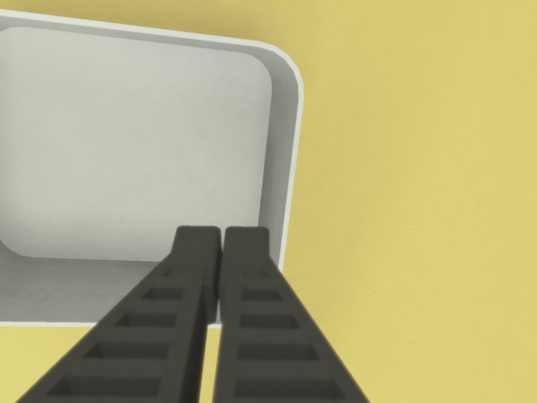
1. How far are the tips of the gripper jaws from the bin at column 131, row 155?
201 millimetres
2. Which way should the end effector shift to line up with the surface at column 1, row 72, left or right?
left
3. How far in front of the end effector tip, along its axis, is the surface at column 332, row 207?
180 millimetres
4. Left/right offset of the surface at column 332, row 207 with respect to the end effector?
58 millimetres to the right
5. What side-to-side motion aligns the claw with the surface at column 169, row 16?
50 millimetres to the left
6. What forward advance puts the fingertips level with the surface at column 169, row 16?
206 millimetres
